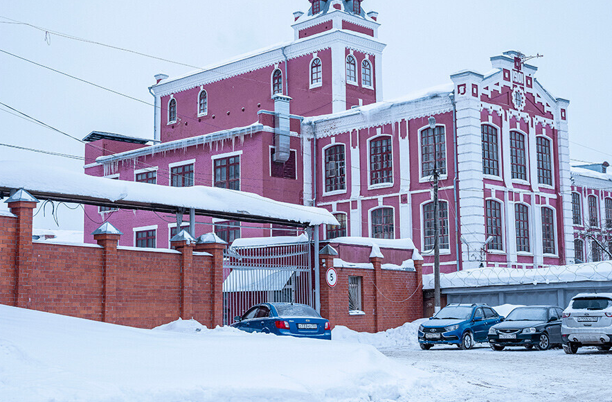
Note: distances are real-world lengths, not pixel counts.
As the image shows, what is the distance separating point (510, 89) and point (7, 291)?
28782 mm

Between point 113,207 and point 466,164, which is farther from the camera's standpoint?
point 466,164

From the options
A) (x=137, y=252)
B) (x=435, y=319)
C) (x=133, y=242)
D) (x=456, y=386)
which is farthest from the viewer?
(x=133, y=242)

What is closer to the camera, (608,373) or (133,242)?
(608,373)

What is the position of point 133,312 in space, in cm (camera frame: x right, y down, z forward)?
(-419, 270, 1973)

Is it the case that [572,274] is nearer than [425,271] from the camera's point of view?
Yes

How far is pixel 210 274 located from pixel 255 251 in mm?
7190

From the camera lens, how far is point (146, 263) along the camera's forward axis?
20160 mm

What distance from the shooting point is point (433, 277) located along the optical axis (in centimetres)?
3296

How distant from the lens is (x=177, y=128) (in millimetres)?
52135

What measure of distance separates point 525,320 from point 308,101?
23814 millimetres

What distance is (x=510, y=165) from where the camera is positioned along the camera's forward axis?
38905mm

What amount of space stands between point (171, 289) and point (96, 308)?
96.7 inches

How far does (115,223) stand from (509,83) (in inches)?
886

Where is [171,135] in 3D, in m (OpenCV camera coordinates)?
(-8.73, -4.25, 52.30)

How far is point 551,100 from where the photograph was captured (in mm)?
41995

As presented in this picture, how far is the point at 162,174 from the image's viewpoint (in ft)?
148

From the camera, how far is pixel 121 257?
64.2 feet

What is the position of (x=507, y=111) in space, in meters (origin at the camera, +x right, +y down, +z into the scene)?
(9.71, -4.30, 39.00)

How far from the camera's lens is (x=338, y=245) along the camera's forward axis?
2893 centimetres

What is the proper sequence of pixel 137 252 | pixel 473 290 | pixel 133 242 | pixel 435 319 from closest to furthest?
pixel 137 252
pixel 435 319
pixel 473 290
pixel 133 242

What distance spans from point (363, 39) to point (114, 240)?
97.6ft

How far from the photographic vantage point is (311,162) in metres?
42.7
